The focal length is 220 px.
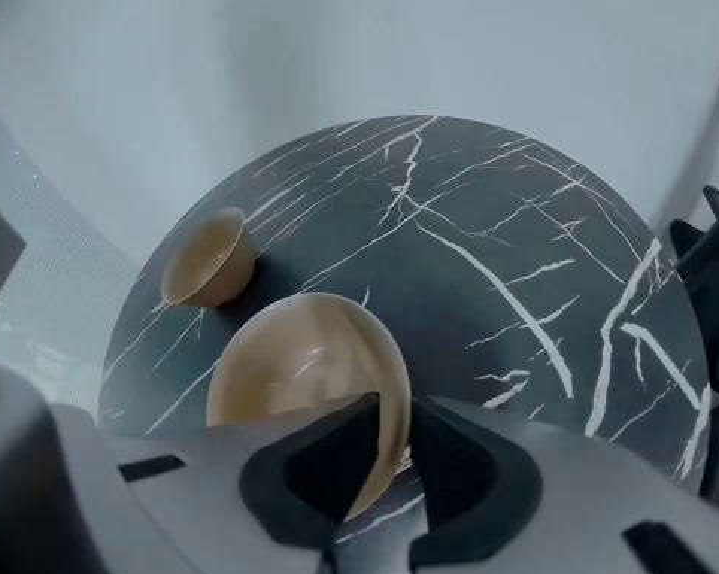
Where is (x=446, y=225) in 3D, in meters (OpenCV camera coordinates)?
(0.080, -0.057, 0.194)

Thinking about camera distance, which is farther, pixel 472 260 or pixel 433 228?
pixel 433 228

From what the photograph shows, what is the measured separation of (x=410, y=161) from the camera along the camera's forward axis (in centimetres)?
26.7

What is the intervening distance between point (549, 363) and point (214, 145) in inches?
29.95

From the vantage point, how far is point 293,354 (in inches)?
5.57

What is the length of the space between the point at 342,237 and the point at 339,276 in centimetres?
4.8

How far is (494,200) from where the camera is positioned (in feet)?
0.629

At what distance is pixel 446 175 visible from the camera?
0.232 metres

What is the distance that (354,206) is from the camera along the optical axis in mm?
249

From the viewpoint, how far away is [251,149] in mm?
490

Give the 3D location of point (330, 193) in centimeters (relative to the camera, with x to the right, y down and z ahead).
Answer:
(-3.9, -12.1, 28.0)

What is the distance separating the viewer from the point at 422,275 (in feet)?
0.573

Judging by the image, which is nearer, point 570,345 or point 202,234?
point 570,345

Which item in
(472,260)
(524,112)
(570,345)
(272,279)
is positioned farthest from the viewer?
(524,112)

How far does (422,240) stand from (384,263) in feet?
0.134

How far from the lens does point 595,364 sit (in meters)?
0.095

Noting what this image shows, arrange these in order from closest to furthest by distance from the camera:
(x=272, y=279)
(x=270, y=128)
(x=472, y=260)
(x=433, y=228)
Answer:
(x=472, y=260), (x=433, y=228), (x=272, y=279), (x=270, y=128)

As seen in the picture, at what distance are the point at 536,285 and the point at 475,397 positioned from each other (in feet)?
0.312

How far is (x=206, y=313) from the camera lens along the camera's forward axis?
238mm

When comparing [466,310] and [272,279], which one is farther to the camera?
[272,279]

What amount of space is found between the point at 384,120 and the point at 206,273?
0.398 m

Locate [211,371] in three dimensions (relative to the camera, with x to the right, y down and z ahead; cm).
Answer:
(-14.3, 8.0, 19.4)

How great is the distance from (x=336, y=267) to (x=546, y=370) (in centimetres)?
18.5
